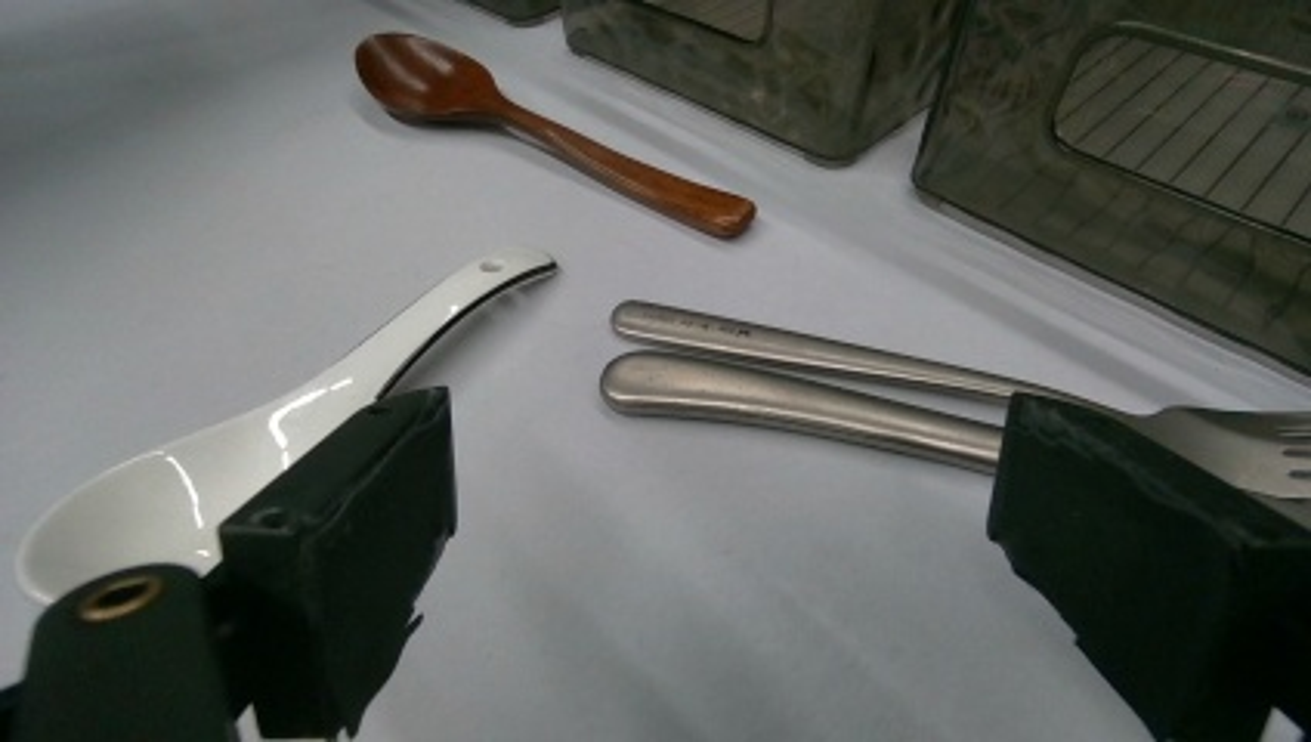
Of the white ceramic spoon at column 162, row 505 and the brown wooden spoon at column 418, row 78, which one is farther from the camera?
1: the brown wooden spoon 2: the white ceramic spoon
1: the brown wooden spoon
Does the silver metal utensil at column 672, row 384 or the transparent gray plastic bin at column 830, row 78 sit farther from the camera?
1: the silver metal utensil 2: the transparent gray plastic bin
2: the transparent gray plastic bin
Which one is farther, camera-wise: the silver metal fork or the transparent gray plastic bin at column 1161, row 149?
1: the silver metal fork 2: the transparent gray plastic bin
2: the transparent gray plastic bin
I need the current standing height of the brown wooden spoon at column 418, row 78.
1.9cm
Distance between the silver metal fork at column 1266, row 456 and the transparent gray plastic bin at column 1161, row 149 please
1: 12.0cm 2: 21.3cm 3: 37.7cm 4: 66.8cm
1: 12.0cm
